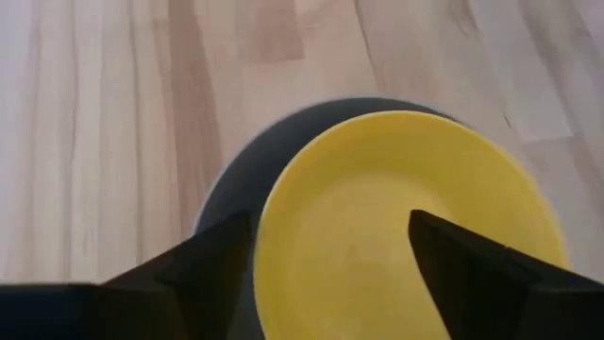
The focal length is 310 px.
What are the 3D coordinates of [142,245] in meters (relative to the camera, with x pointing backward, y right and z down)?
(-0.181, -0.097, 0.043)

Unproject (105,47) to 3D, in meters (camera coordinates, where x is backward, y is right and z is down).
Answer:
(-0.222, -0.146, -0.092)

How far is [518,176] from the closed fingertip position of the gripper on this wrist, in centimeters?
8.5

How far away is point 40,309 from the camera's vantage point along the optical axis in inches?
1.37

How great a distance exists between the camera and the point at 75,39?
22.3cm

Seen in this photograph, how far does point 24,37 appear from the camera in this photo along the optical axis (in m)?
0.22

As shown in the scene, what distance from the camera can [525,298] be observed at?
0.191ft

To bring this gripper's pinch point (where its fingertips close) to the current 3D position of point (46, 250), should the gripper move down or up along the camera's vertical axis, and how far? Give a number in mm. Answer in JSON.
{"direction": "down", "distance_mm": 27}

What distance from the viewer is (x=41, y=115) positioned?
20.2 centimetres

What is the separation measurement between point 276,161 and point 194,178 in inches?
3.21

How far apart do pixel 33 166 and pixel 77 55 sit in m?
0.09

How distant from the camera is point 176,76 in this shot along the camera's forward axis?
0.22 meters

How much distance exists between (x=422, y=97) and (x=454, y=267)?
17.4cm

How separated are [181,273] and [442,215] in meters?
0.12

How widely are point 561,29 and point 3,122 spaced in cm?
42.9

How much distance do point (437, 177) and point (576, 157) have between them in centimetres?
15.7

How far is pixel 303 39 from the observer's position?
236 millimetres

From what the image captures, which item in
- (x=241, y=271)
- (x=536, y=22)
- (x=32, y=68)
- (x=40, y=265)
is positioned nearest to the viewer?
(x=241, y=271)

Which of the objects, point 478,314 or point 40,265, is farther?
point 40,265

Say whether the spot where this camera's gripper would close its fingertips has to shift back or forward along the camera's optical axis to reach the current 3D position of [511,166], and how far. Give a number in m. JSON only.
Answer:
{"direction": "forward", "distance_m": 0.020}

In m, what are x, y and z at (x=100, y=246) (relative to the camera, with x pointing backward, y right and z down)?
(-0.179, -0.121, 0.043)

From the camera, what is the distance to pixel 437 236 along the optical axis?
8.8 cm

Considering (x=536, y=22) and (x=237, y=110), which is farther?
(x=536, y=22)

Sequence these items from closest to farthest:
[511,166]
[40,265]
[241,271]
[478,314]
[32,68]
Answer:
[478,314] → [241,271] → [511,166] → [40,265] → [32,68]

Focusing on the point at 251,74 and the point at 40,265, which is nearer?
the point at 40,265

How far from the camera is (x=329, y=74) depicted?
0.23 meters

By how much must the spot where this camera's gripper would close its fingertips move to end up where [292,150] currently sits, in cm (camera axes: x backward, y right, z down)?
(-3.1, -1.6, -2.9)
